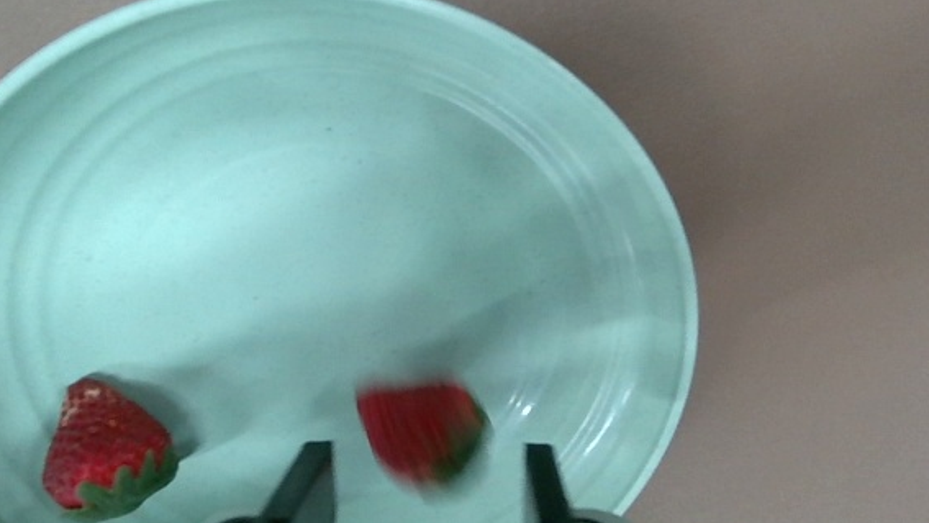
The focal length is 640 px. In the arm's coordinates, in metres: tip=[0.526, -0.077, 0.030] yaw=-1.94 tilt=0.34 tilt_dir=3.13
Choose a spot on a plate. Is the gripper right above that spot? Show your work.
Plate: pixel (595, 213)
Spot straight below the gripper: (427, 476)
Error right in the image ≈ 0.050 m
Error up in the image ≈ 0.060 m
Image right, in the arm's axes = (cos(yaw), sin(yaw)) = (cos(-1.94), sin(-1.94)) = (-0.361, -0.933)
Image up, in the arm's axes = (-sin(yaw), cos(yaw)) = (0.933, -0.361)
Move = error right · image right + error up · image up = 0.050 · (-0.361, -0.933) + 0.060 · (0.933, -0.361) = (0.038, -0.068) m
Target = tip + move = (0.526, -0.077) + (0.038, -0.068) = (0.564, -0.145) m
Length of the move = √(0.038² + (-0.068)²) = 0.078 m
Lined up (within 0.02 m)? 0.078 ≥ 0.02, so no
